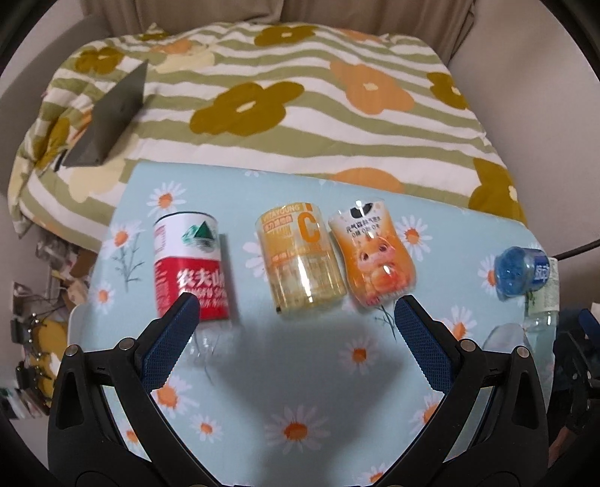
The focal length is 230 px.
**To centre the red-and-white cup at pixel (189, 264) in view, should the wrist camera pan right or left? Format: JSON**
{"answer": "left"}

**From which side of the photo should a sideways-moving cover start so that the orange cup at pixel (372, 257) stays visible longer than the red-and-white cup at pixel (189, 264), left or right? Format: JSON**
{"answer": "left"}

